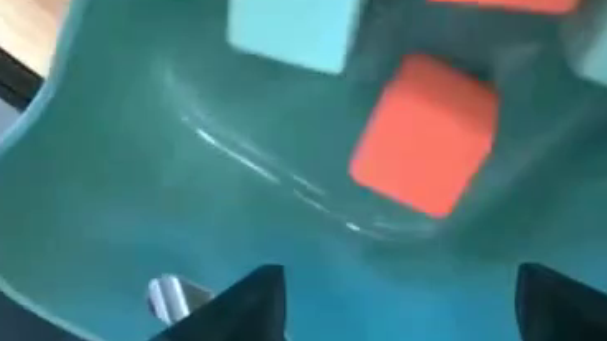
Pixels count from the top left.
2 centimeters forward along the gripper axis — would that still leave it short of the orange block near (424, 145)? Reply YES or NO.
YES.
